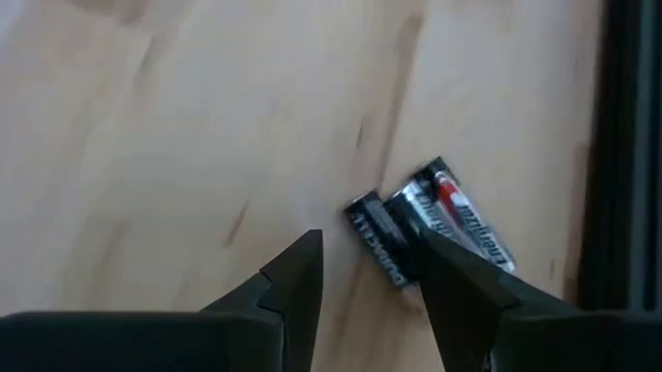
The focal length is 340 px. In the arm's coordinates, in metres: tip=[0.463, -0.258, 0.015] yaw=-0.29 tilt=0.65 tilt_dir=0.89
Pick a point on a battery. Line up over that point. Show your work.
Battery: pixel (380, 233)
Going straight down, the gripper lands at: (366, 245)
Offset right in the picture ≈ 0.004 m
Offset up in the picture ≈ 0.004 m
Picture right, in the arm's axes = (cos(yaw), sin(yaw)) = (cos(-0.29), sin(-0.29)) = (0.958, -0.286)
Picture up, in the arm's axes = (-sin(yaw), cos(yaw)) = (0.286, 0.958)
Move = offset right · picture right + offset up · picture up = 0.004 · (0.958, -0.286) + 0.004 · (0.286, 0.958) = (0.005, 0.003) m
Goal = tip + move = (0.463, -0.258) + (0.005, 0.003) = (0.468, -0.255) m
Length of the move = √(0.005² + 0.003²) = 0.006 m
Lined up before the move (within 0.02 m)? 0.006 < 0.02, so yes
